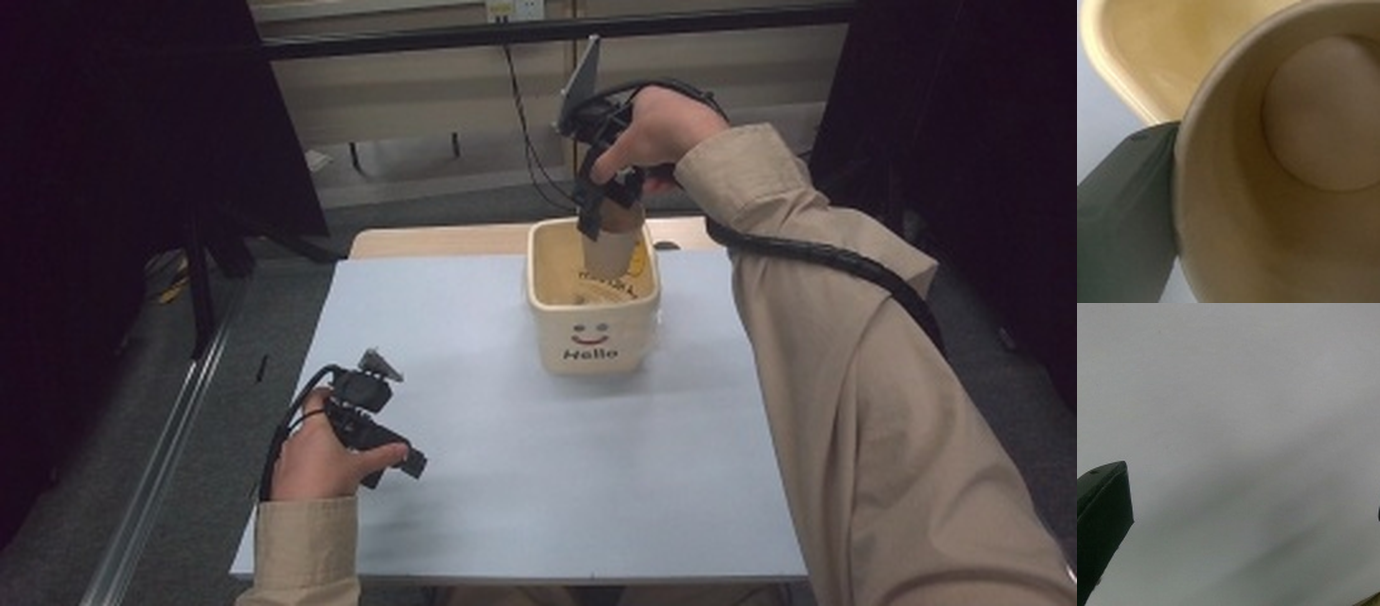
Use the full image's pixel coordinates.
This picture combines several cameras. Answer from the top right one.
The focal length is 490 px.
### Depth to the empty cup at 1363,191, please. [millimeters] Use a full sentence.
The z-distance from the camera to the empty cup at 1363,191 is 169 millimeters.

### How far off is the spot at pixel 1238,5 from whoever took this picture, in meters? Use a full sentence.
The camera is separated from the spot at pixel 1238,5 by 0.301 meters.

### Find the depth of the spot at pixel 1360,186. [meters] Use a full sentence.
The spot at pixel 1360,186 sits 0.170 meters from the camera.

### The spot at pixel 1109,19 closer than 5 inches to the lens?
No

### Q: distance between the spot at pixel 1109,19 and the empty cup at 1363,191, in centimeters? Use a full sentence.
Measured point to point, the spot at pixel 1109,19 and the empty cup at 1363,191 are 11.1 centimeters apart.

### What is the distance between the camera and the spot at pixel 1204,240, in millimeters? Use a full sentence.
Along the camera's viewing axis, the spot at pixel 1204,240 is 98 millimeters out.

